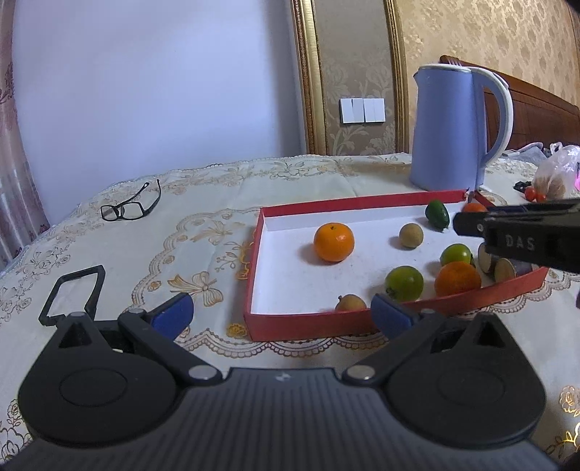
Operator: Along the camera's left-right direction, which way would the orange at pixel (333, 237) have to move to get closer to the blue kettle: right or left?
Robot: right
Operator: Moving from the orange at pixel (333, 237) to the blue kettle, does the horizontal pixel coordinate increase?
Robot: yes
